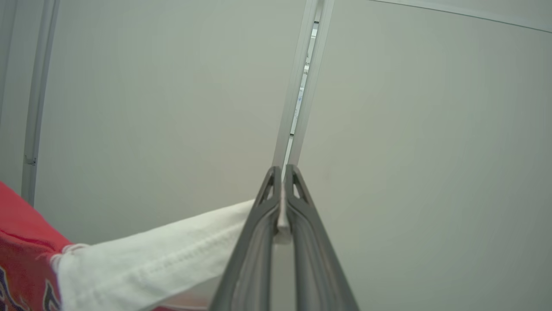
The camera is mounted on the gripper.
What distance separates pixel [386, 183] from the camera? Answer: roughly 63.9 centimeters
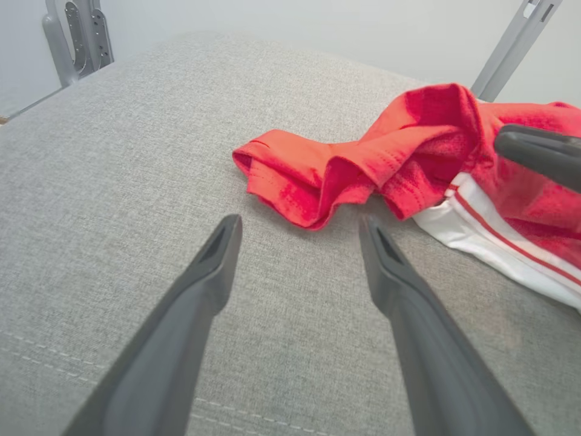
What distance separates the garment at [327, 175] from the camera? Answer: roughly 16.2 centimeters
